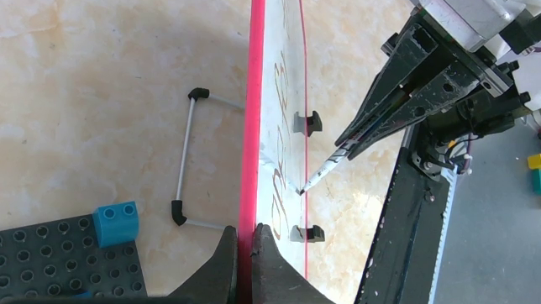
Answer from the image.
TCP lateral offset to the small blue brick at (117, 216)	Left 10.8 cm.
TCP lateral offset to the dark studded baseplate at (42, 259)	Left 16.6 cm.
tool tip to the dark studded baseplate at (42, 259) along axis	6.2 cm.
